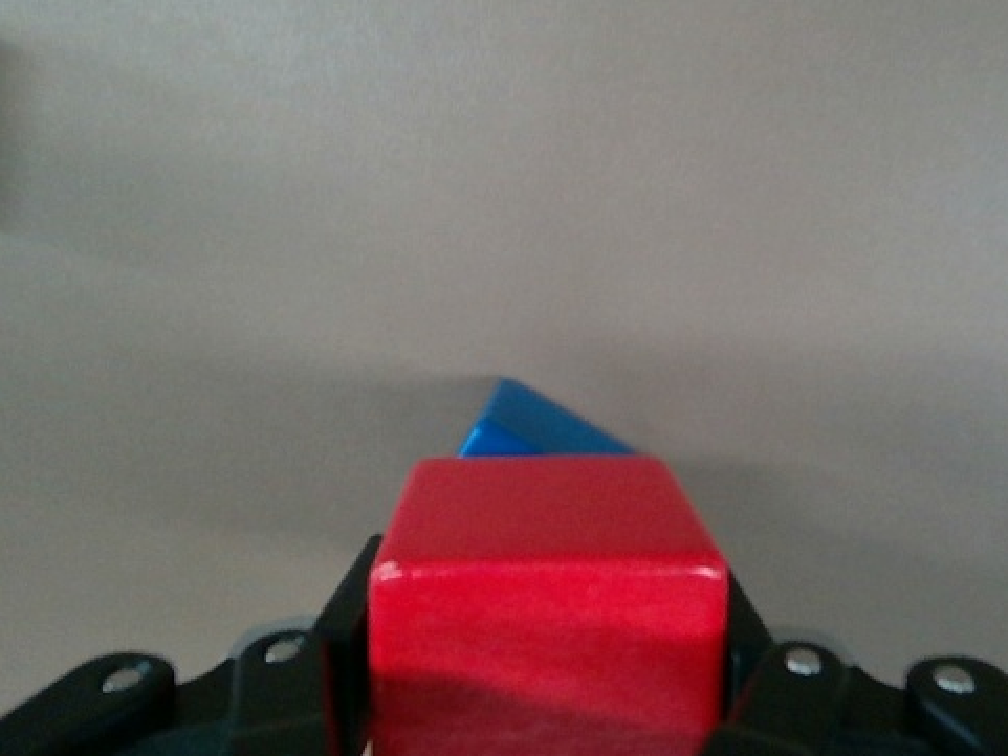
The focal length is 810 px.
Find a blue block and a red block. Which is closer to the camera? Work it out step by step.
Blue block: pixel (520, 421), depth ≈ 20.3 cm
Red block: pixel (548, 593), depth ≈ 12.6 cm
Depths: 12.6 < 20.3
Answer: red block
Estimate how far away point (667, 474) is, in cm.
16.0
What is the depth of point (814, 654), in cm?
11.3
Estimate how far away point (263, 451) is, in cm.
23.4
